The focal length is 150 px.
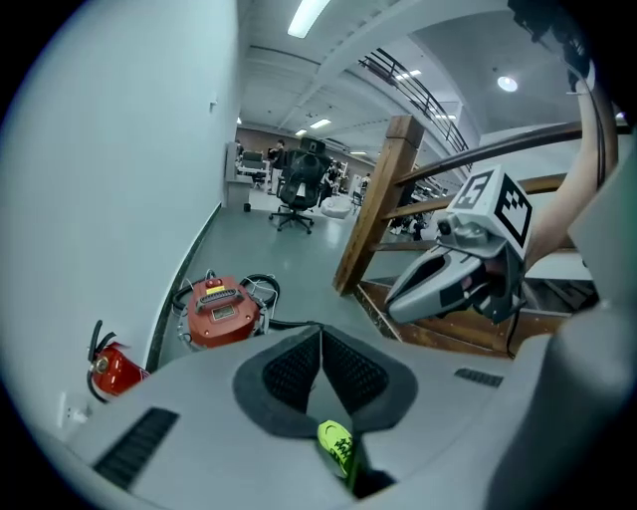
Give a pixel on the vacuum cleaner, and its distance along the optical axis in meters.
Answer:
(219, 310), 0.374 meters

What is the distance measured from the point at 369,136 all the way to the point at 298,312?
549.5 cm

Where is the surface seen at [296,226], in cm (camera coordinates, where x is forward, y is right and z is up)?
(223.5, -33.3, 42.0)

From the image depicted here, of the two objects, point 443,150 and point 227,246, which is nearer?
point 227,246

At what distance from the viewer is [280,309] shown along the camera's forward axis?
36.85 inches

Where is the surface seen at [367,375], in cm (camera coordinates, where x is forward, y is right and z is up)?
(6.6, 2.7, -6.5)

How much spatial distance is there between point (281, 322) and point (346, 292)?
599 mm

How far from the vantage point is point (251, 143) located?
4.802 m

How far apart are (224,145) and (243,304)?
240.1 cm

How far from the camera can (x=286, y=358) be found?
0.074 m

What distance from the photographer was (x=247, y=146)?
4799mm

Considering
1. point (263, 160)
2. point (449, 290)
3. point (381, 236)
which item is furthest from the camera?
point (263, 160)

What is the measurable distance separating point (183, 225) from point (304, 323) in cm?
111.0

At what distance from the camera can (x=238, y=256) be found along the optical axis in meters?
1.284

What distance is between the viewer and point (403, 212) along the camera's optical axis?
0.738m

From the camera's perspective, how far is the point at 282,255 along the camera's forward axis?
1483 mm

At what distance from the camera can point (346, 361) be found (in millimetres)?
81

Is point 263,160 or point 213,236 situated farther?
point 263,160
